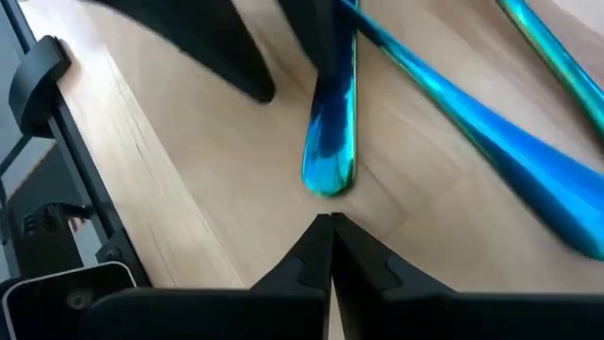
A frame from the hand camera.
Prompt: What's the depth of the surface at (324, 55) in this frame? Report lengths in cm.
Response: Roughly 9.5 centimetres

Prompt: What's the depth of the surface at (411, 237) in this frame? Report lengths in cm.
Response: Roughly 9.3 centimetres

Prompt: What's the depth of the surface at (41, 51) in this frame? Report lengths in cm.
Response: Roughly 16.3 centimetres

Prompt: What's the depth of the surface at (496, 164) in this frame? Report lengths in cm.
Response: Roughly 8.5 centimetres

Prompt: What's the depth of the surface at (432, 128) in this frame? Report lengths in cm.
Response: Roughly 9.4 centimetres

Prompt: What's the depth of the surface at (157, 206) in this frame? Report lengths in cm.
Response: Roughly 13.7 centimetres

